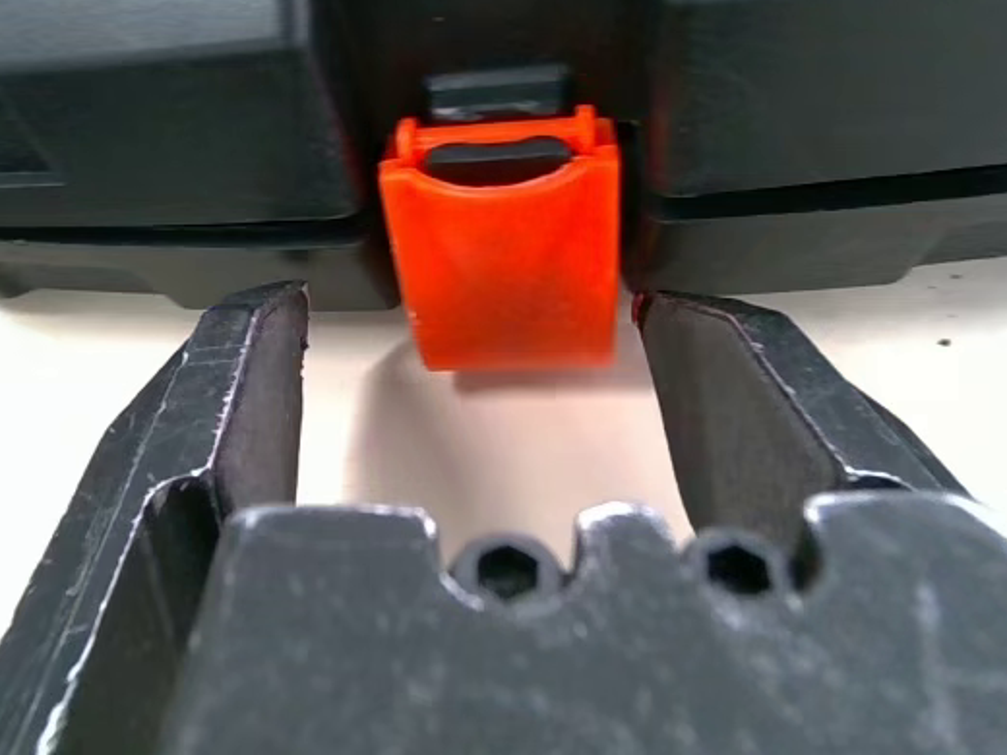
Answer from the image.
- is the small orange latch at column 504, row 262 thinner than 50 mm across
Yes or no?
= Yes.
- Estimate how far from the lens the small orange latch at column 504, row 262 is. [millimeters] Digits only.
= 89
